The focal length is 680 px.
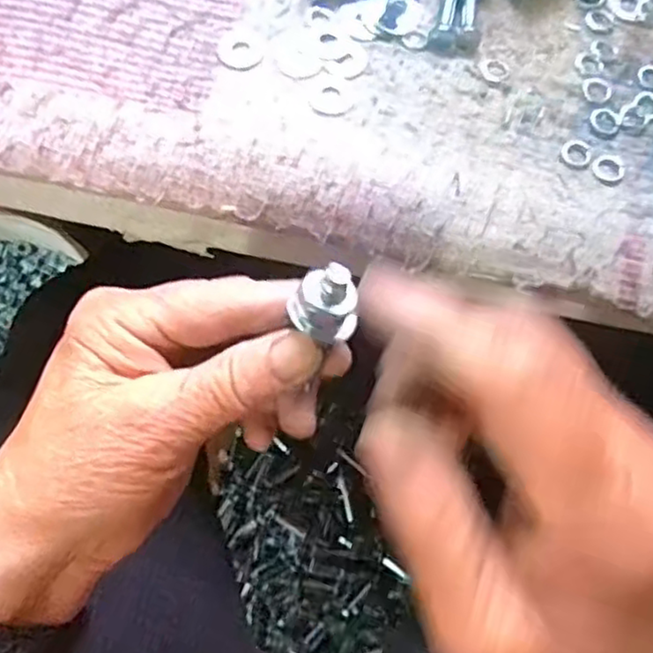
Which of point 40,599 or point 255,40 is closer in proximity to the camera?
point 40,599

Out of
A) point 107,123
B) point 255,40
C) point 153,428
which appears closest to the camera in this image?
point 153,428

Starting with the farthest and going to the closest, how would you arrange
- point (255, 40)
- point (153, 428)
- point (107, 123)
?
point (255, 40)
point (107, 123)
point (153, 428)

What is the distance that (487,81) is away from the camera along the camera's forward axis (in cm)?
33.2

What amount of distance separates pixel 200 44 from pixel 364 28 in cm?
8.2

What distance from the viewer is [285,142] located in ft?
0.994

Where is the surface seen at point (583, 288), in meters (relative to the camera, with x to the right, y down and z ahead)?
(0.113, -0.017, 0.305)

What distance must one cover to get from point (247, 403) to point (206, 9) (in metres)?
0.226

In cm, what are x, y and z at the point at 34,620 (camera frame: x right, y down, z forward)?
(-9.3, 9.3, 21.8)

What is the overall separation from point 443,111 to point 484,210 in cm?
5.7

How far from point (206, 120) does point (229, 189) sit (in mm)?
34

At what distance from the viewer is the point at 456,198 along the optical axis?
306mm

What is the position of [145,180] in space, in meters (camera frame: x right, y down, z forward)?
(-0.081, -0.065, 0.298)

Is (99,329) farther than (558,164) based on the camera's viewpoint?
No

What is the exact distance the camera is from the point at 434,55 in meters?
0.334

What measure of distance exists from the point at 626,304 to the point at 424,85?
0.455 feet

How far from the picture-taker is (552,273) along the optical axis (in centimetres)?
30.4

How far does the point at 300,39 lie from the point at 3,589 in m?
0.267

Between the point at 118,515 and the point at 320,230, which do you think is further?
the point at 320,230

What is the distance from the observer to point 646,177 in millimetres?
325

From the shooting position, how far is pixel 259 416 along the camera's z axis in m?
0.232

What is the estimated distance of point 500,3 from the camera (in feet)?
1.146

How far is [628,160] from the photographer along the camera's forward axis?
0.326 metres
